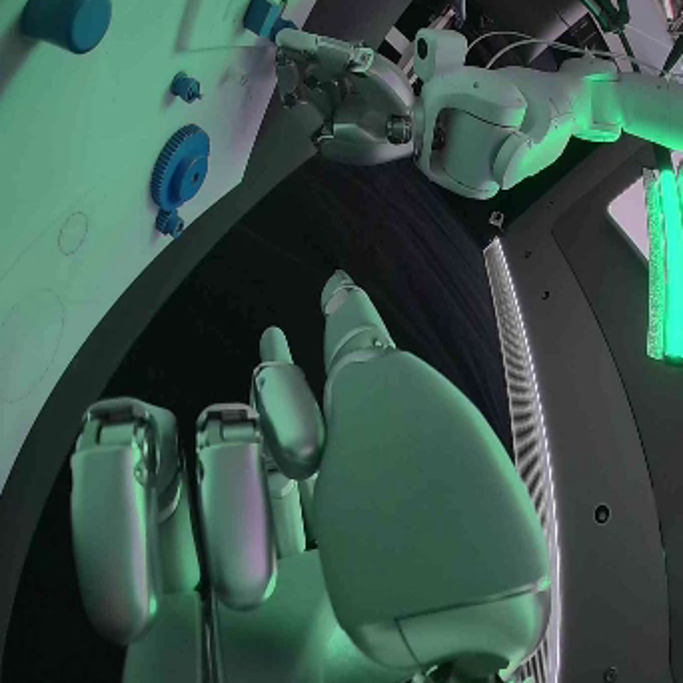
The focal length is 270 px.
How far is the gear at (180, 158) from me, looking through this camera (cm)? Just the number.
17.2
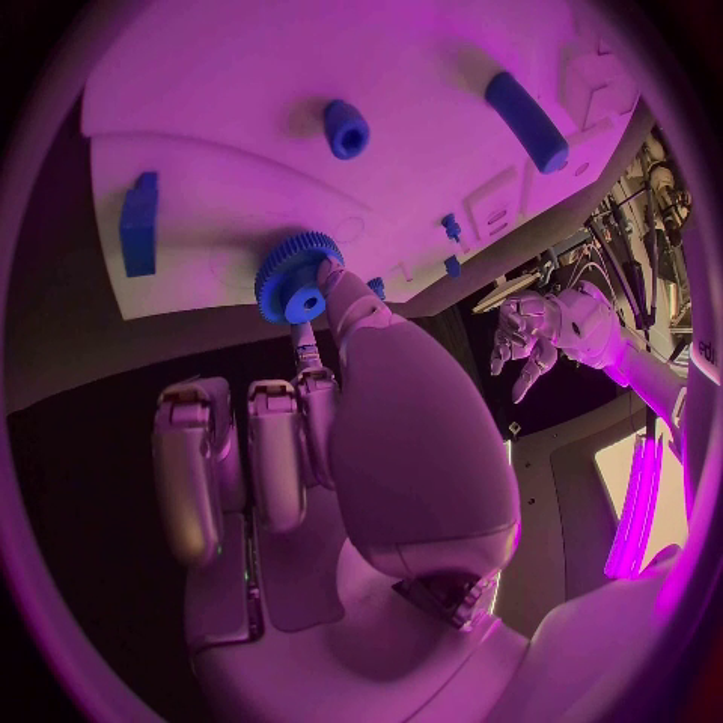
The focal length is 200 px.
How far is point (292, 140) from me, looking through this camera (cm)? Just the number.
6.0
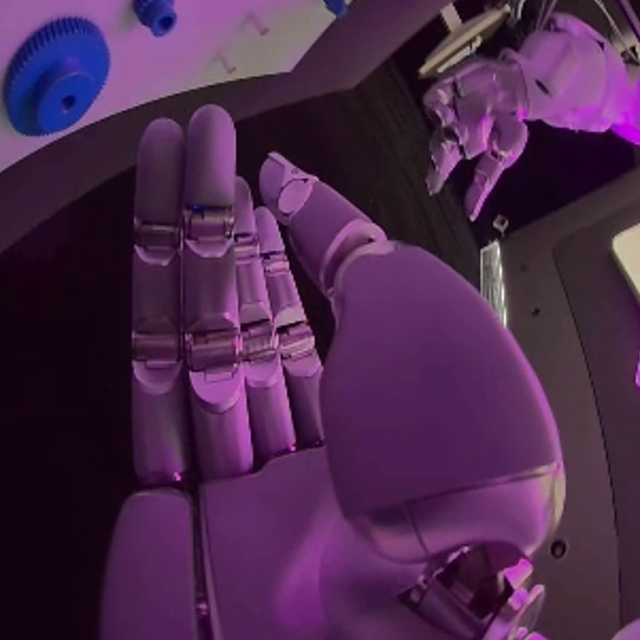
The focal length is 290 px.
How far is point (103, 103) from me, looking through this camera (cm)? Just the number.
14.6
